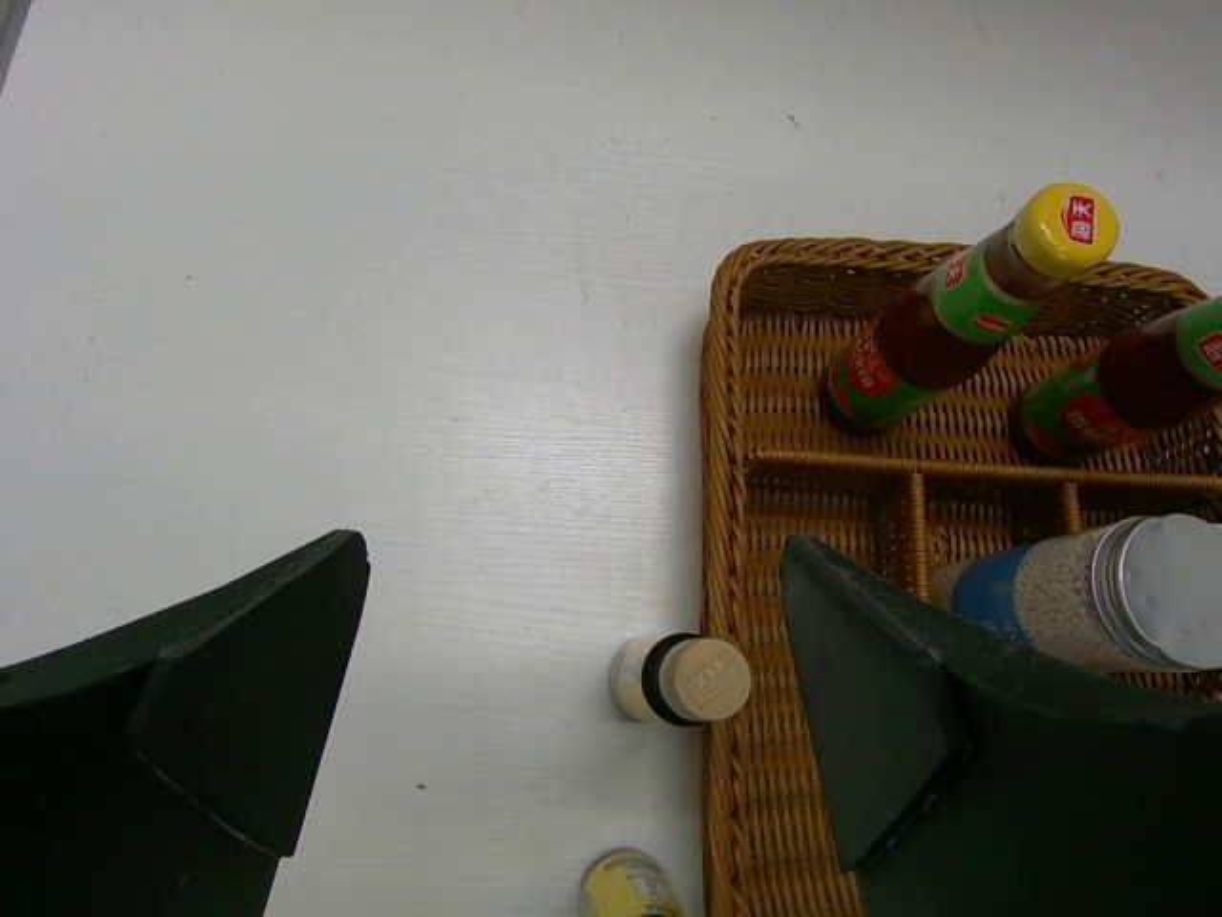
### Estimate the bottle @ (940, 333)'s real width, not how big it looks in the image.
4.3 cm

